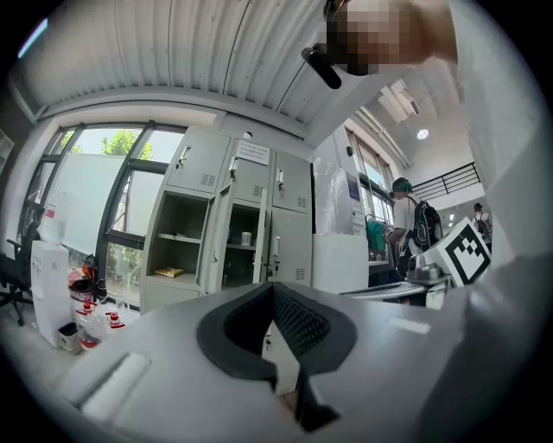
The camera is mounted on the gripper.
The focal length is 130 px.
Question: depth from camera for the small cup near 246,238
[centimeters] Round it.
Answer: 71 cm.

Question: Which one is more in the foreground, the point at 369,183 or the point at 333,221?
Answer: The point at 333,221.

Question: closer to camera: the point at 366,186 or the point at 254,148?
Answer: The point at 254,148.

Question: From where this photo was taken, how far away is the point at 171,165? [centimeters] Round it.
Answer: 56 cm.

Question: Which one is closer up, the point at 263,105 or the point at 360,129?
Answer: The point at 263,105.

